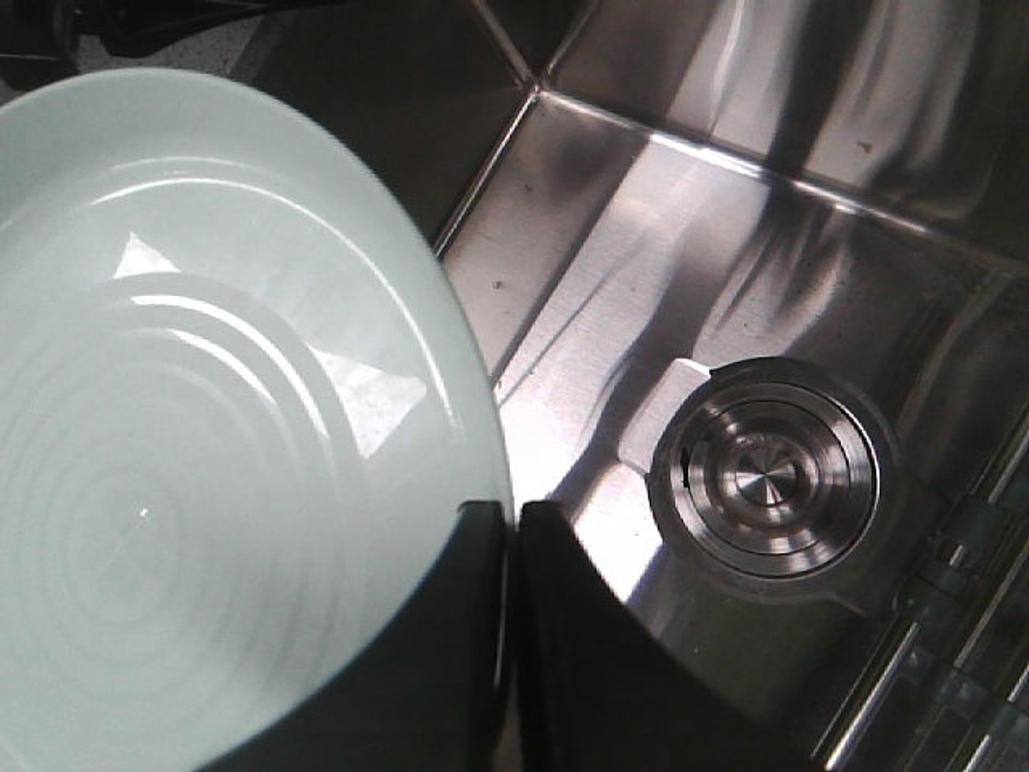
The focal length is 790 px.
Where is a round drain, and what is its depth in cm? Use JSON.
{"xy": [769, 467], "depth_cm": 42.4}
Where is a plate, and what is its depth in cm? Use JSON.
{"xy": [248, 414], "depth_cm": 15.5}
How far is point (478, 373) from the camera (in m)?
0.127
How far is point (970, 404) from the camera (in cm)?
40.0
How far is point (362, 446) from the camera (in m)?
0.149
